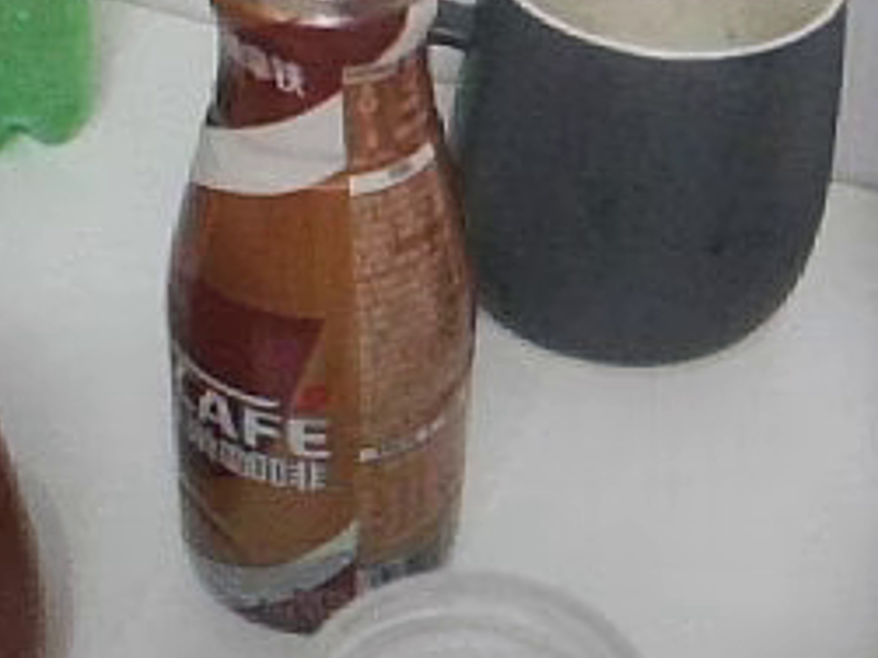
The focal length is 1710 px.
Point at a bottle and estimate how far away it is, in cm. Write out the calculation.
Location: (316, 299)
Opposite edges: (190, 189), (452, 189)
Apparent size = 452 − 190 = 262 px
Real size ≈ 4.4 cm
Depth = focal length × real size ÷ apparent size = 1710 × 4.4 ÷ 262 = 28.7 cm
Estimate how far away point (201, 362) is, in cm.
29.8
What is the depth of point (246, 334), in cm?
28.9
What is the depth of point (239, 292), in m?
0.286
